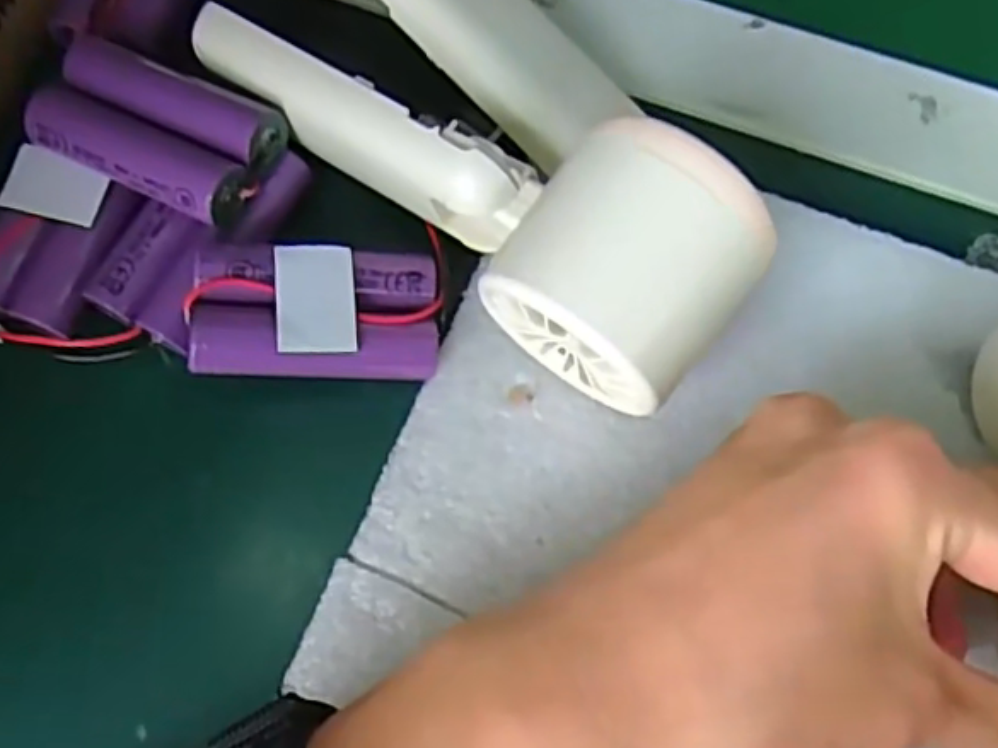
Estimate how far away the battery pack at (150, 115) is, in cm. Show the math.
Edges: (43, 87), (257, 188)
True span ~ 6.6 cm
Span in the image = sqrt((257 - 43)**2 + (188 - 87)**2) = 237 px
Focal length ~ 980 px
Distance from the camera = focal length * true span / span in the image = 980 * 6.6 / 237 = 27.3 cm
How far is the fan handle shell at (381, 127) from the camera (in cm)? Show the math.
Edges: (194, 22), (520, 220)
True span ~ 10.1 cm
Span in the image = sqrt((520 - 194)**2 + (220 - 22)**2) = 381 px
Distance from the camera = focal length * true span / span in the image = 980 * 10.1 / 381 = 26.0 cm
